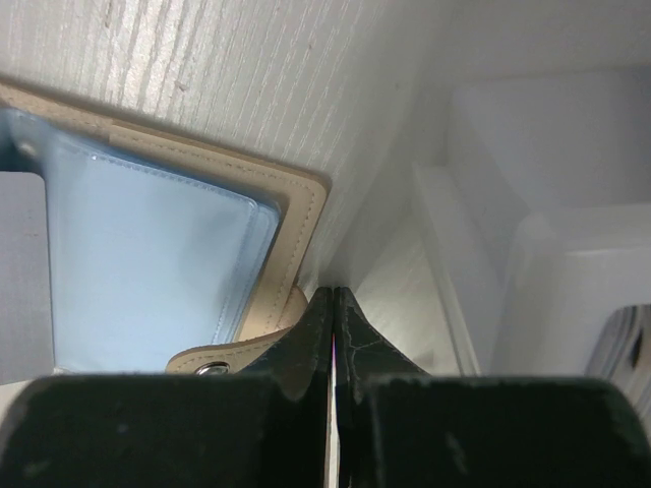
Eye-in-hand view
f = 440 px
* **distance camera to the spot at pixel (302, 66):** 0.11 m
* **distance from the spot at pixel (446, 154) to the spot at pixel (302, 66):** 0.04 m
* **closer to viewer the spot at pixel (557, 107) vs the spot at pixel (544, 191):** the spot at pixel (544, 191)
